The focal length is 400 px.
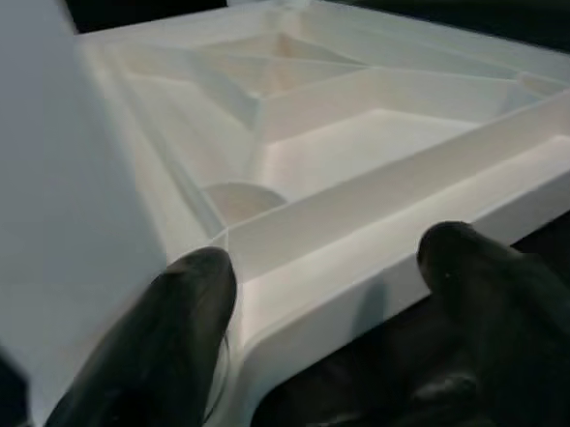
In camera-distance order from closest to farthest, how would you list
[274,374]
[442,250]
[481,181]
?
[442,250]
[274,374]
[481,181]

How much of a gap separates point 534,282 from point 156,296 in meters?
0.068

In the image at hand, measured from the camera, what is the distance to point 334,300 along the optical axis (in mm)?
129

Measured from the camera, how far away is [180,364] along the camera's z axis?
6.8 centimetres

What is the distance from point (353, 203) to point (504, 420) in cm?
10.0

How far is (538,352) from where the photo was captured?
6.2 cm

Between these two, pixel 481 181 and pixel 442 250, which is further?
pixel 481 181

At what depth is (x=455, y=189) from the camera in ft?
0.583

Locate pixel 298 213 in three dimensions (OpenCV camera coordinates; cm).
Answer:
(0.6, 0.0, 15.1)

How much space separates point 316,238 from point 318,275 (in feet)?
0.053

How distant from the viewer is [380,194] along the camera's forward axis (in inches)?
6.53

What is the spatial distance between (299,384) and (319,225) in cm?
6.4

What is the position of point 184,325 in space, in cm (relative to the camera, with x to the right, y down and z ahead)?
(-1.8, 2.0, 7.1)

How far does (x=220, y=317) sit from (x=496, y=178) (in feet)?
0.501

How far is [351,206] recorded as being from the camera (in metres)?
0.160

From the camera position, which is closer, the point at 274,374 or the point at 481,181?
the point at 274,374

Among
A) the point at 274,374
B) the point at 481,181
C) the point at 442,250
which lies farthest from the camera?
the point at 481,181

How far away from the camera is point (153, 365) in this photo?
63mm

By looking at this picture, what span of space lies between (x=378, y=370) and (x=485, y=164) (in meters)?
0.110

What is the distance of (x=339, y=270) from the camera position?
0.149 meters

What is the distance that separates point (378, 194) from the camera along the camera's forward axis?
0.165m

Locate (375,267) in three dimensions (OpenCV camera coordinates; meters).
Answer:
(0.032, 0.019, 0.136)
